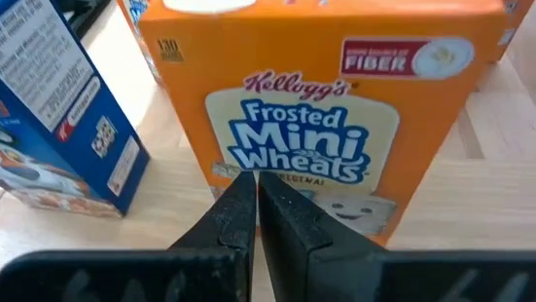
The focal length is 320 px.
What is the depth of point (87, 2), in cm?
41.0
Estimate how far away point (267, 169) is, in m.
0.10
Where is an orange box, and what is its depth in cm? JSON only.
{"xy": [320, 49], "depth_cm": 6.4}
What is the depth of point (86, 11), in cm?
41.4
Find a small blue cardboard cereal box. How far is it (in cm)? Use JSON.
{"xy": [16, 105], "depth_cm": 10.9}
